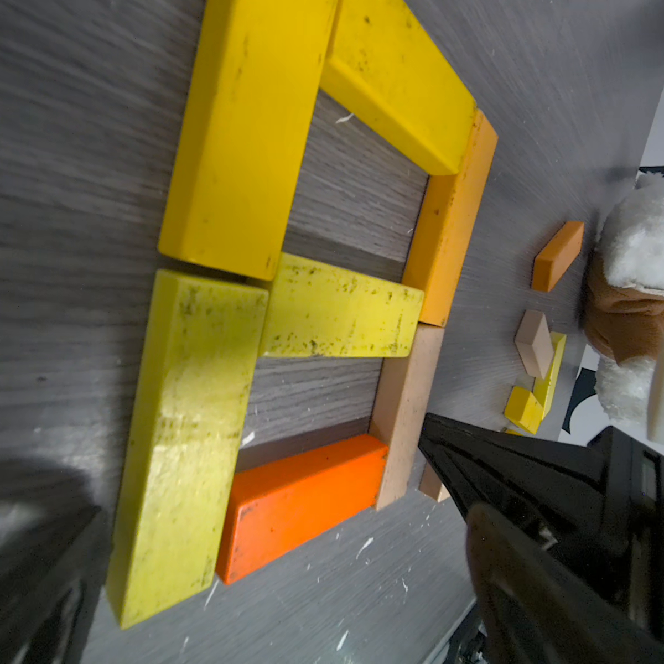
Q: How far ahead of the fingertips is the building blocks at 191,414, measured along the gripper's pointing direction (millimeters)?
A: Roughly 14 millimeters ahead of the tips.
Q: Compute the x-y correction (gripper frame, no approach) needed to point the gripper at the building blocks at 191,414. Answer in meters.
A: You'd move 0.022 meters left and 0.024 meters up.
